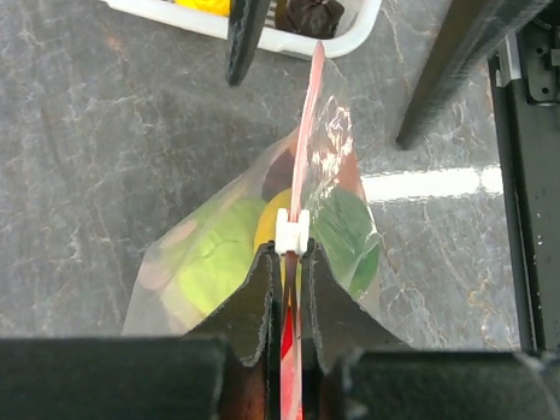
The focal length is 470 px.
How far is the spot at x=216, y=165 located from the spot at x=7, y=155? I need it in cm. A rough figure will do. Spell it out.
Twenty centimetres.

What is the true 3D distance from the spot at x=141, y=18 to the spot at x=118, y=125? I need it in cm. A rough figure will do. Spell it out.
Eleven centimetres.

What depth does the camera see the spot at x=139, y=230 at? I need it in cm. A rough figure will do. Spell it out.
Forty-five centimetres.

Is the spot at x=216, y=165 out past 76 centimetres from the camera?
No.

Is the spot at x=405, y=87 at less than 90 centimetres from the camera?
Yes.

